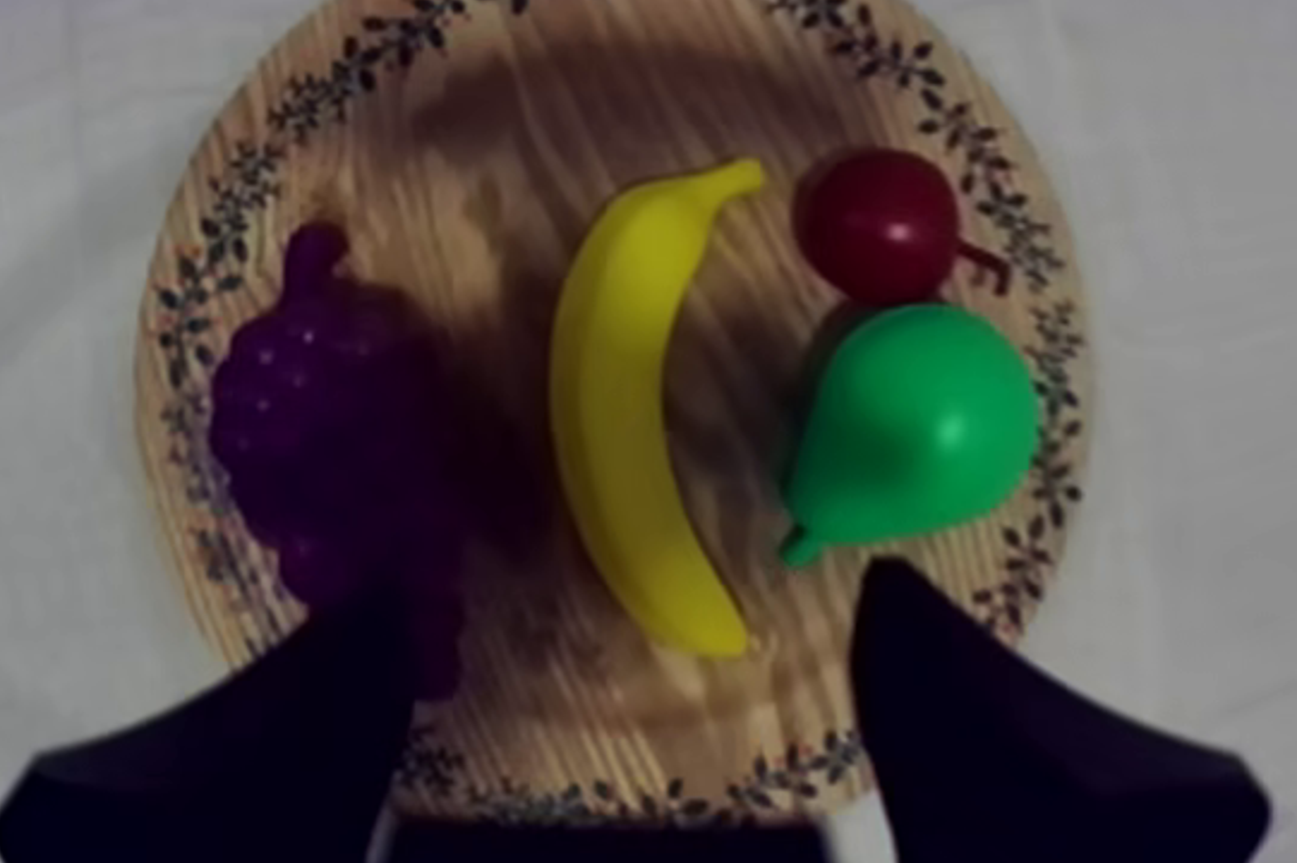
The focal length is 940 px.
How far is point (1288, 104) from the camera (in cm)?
31.6
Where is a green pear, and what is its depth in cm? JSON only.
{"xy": [912, 427], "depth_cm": 24.2}
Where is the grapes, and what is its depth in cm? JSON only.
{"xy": [332, 463], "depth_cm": 21.9}
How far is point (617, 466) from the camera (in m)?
0.24
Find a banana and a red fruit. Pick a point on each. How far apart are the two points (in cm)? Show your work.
Banana: pixel (643, 427), depth ~ 24.8 cm
Red fruit: pixel (876, 221), depth ~ 24.8 cm
Offset in the image plane ~ 8.5 cm
Depth offset = 24.8 - 24.8 = 0.0 cm
Total distance = sqrt(offset in the image plane**2 + depth offset**2) = sqrt(8.5**2 + 0.0**2) = 8.5 cm
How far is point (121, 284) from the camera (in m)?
0.25
